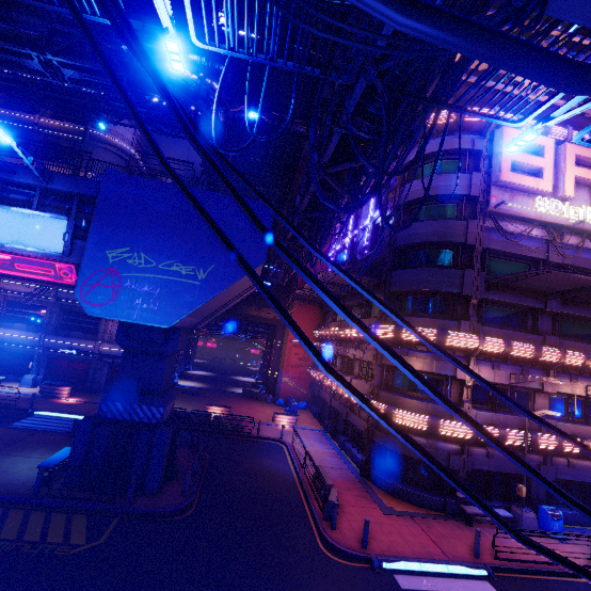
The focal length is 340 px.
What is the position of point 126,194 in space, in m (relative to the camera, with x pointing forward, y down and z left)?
(14.29, -4.27, 7.15)

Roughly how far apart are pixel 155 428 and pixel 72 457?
346 centimetres

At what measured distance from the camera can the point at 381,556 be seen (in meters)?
13.5

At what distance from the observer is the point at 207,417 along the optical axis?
2733 cm

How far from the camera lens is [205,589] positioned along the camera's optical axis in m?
10.6

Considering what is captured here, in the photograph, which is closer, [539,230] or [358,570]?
[358,570]

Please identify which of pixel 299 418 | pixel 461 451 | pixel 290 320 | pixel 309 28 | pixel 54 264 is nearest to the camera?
pixel 290 320

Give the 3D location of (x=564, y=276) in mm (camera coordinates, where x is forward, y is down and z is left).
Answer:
(16593, -926, -13058)

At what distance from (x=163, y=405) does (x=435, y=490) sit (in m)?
15.0

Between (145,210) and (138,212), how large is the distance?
313 mm

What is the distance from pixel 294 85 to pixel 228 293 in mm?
12184

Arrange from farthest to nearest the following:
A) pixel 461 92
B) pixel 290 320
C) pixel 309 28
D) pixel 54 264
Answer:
pixel 461 92
pixel 54 264
pixel 309 28
pixel 290 320

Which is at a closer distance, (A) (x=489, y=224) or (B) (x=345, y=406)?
(A) (x=489, y=224)

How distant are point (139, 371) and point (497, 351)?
18813mm

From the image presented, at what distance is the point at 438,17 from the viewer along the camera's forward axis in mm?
1429

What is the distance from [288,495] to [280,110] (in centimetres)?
1978

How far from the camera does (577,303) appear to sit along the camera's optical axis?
20.4 meters

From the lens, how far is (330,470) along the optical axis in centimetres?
2165

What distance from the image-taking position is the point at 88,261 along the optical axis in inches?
543

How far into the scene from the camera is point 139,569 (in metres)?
11.0

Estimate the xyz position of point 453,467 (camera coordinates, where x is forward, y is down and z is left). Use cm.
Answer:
(1824, 904, -833)

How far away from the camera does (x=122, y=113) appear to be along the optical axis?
1124 inches

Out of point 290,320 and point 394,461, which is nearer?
point 290,320
